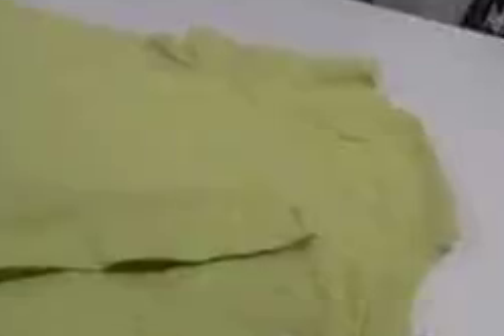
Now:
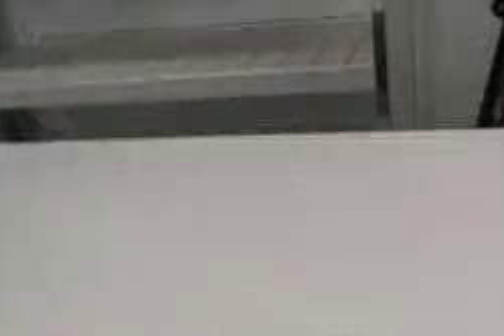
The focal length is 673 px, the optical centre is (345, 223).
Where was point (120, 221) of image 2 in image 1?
[134, 2]
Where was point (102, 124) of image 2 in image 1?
out of view
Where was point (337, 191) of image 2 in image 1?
[316, 31]
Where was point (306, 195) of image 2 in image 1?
[291, 27]
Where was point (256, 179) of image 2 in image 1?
[252, 5]
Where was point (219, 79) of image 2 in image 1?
out of view
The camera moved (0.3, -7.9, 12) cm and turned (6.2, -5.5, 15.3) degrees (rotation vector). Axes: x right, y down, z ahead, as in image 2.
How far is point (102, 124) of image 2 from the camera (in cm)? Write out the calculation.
Match in image 1: out of view, so can't triangulate
Depth by eye: about 155.9 cm
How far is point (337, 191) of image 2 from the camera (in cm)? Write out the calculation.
Match in image 1: (316, 31)
Lens distortion: small
Corrected for the turn = (316, 31) rotated by (-6.2, 5.5, -15.3) degrees = (341, 113)
Parallax in y = 113 - 191 = -78 px
Pixels from centre = 113 - 223 = -110 px
Depth = (focal length * move down - pixels from centre * move ahead) / parallax = (673 * (-7.9) - (-110) * 12) / (-78) = (-5316.7 - (-1320)) / (-78) = -3996.7 / (-78) = 51.2 cm
